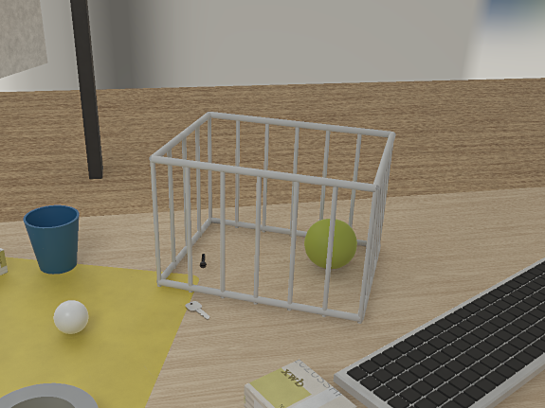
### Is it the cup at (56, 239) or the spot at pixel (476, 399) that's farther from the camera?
cup at (56, 239)

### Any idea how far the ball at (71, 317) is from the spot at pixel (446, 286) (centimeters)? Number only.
50.0

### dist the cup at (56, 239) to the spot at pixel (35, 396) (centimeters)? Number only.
27.1

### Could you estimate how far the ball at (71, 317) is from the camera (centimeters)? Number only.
70.9

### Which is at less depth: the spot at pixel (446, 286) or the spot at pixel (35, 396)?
spot at pixel (35, 396)

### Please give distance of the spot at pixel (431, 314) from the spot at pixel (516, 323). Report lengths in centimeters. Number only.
10.1

